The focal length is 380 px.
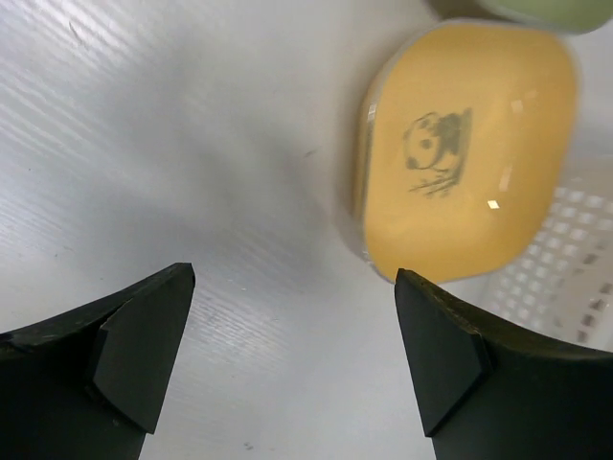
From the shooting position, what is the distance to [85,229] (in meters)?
0.180

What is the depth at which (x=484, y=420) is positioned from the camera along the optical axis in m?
0.074

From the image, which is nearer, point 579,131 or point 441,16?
point 441,16

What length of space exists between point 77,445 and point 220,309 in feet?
0.459

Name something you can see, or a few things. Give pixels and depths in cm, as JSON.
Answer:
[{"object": "yellow plate", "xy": [470, 144], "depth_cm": 24.3}]

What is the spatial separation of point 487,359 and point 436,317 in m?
0.028

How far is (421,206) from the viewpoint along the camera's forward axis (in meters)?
0.245

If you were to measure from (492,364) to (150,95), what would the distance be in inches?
6.69

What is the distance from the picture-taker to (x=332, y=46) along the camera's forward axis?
0.627 feet

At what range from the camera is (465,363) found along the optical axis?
0.271ft

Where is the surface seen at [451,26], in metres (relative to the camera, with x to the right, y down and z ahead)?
(0.078, -0.112, 0.201)

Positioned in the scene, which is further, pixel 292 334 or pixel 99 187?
pixel 292 334

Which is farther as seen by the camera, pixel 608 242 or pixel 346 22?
pixel 608 242

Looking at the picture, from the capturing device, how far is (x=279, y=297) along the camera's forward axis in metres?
0.232

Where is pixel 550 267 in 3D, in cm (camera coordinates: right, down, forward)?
(17.2, 2.4, 26.3)

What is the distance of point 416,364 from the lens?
0.392 ft

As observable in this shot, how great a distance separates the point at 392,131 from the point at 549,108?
11.4 cm

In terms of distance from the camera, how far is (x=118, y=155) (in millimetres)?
174
